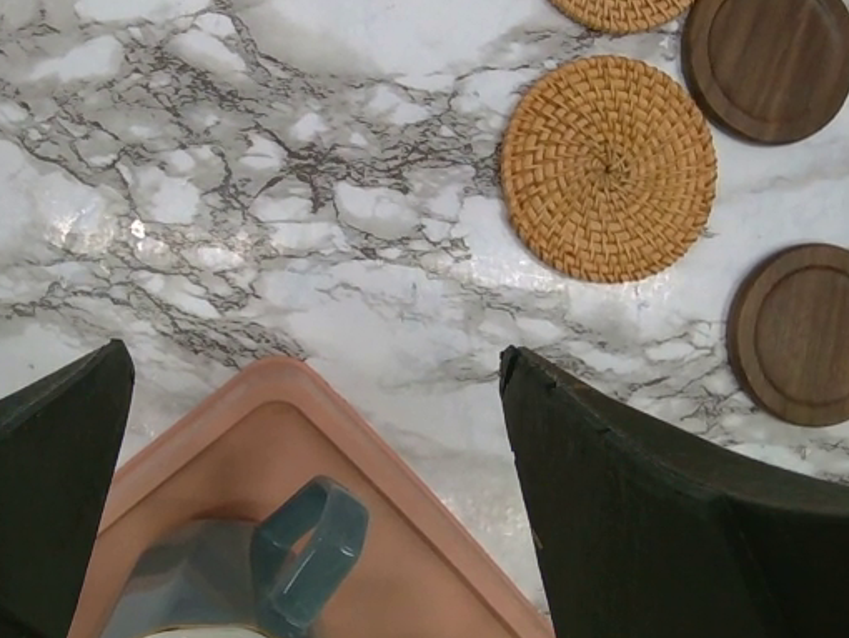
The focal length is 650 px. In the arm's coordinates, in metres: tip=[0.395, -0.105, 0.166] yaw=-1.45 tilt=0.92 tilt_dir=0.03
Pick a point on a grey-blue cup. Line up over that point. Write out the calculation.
Grey-blue cup: pixel (217, 572)
Going straight down, the gripper lands at: (288, 336)
Error right in the picture ≈ -0.026 m
Error up in the picture ≈ -0.069 m
Picture right, in the arm's axes = (cos(yaw), sin(yaw)) = (cos(-1.45), sin(-1.45)) = (0.121, -0.993)
Picture up, in the arm's axes = (-sin(yaw), cos(yaw)) = (0.993, 0.121)
Move = error right × picture right + error up × picture up = -0.026 × (0.121, -0.993) + (-0.069) × (0.993, 0.121) = (-0.072, 0.017) m
Target = tip + move = (0.395, -0.105) + (-0.072, 0.017) = (0.323, -0.088) m
Length of the move = √((-0.072)² + 0.017²) = 0.074 m
Lined up before the move (within 0.02 m)? 0.074 ≥ 0.02, so no
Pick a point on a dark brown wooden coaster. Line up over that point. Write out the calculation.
Dark brown wooden coaster: pixel (768, 35)
Going straight down, the gripper lands at: (288, 336)
Error right in the picture ≈ 0.231 m
Error up in the picture ≈ 0.144 m
Picture right, in the arm's axes = (cos(yaw), sin(yaw)) = (cos(-1.45), sin(-1.45)) = (0.121, -0.993)
Picture up, in the arm's axes = (-sin(yaw), cos(yaw)) = (0.993, 0.121)
Move = error right × picture right + error up × picture up = 0.231 × (0.121, -0.993) + 0.144 × (0.993, 0.121) = (0.171, -0.212) m
Target = tip + move = (0.395, -0.105) + (0.171, -0.212) = (0.566, -0.317) m
Length of the move = √(0.171² + (-0.212)²) = 0.272 m
Lined up before the move (within 0.02 m)? 0.272 ≥ 0.02, so no
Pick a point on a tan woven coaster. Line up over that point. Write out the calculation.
Tan woven coaster: pixel (606, 155)
Going straight down, the gripper lands at: (288, 336)
Error right in the picture ≈ 0.149 m
Error up in the picture ≈ 0.085 m
Picture right, in the arm's axes = (cos(yaw), sin(yaw)) = (cos(-1.45), sin(-1.45)) = (0.121, -0.993)
Picture up, in the arm's axes = (-sin(yaw), cos(yaw)) = (0.993, 0.121)
Move = error right × picture right + error up × picture up = 0.149 × (0.121, -0.993) + 0.085 × (0.993, 0.121) = (0.102, -0.138) m
Target = tip + move = (0.395, -0.105) + (0.102, -0.138) = (0.497, -0.243) m
Length of the move = √(0.102² + (-0.138)²) = 0.172 m
Lined up before the move (within 0.02 m)? 0.172 ≥ 0.02, so no
